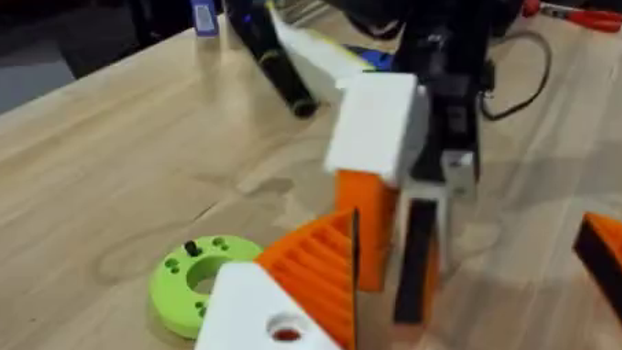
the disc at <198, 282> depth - 15.1 in.
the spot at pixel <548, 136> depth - 21.3 in.
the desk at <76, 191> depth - 19.3 in.
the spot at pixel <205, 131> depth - 22.5 in.
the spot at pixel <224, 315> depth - 4.4 in.
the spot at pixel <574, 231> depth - 16.5 in.
